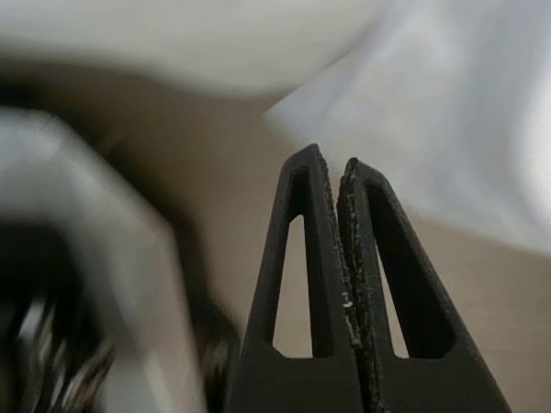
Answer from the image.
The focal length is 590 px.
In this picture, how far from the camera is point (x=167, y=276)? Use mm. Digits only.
591

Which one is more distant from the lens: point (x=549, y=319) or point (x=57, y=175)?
point (x=549, y=319)

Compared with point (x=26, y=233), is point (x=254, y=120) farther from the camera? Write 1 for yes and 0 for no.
1

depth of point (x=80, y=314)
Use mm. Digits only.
611

